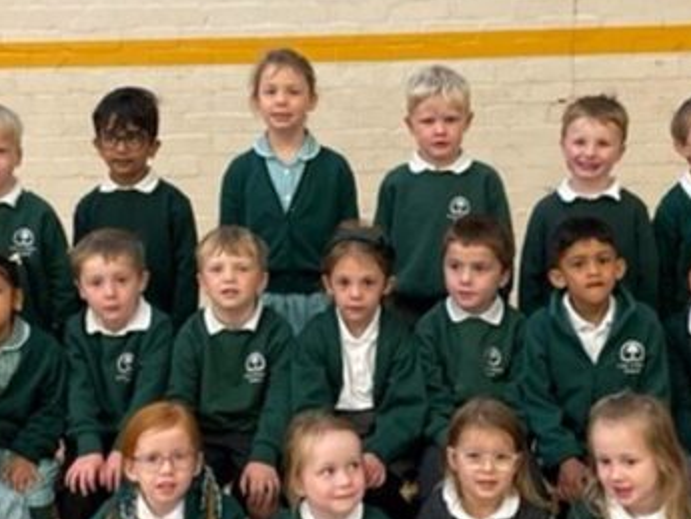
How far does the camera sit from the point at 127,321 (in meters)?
3.65

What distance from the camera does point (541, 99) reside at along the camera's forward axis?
5.82 metres

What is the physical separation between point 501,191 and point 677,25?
7.07 ft

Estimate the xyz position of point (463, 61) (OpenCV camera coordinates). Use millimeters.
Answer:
(584, -979, 5805)

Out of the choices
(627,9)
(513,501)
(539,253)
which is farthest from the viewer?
(627,9)

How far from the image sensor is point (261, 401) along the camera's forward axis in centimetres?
365

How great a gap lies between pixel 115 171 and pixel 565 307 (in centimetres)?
169

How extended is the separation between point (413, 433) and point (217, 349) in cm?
66

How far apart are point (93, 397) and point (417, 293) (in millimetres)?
1164

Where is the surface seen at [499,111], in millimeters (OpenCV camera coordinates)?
(767, -736, 5836)

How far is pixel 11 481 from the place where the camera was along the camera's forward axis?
3.47m

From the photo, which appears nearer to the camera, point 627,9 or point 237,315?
point 237,315

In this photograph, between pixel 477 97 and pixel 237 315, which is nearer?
pixel 237 315

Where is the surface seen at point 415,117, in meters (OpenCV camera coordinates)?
(0.24, -0.49, 4.03)

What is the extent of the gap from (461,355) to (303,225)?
874 millimetres

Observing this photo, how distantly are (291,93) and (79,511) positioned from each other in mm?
1554

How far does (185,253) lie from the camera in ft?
13.8

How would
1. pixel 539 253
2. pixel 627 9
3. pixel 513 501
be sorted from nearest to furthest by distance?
pixel 513 501
pixel 539 253
pixel 627 9

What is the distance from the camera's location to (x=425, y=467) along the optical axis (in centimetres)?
349

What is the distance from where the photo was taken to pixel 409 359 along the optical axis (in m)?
3.59

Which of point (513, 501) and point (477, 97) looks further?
point (477, 97)

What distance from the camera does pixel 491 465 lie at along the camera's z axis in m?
3.02

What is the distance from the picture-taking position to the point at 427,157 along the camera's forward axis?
4118mm
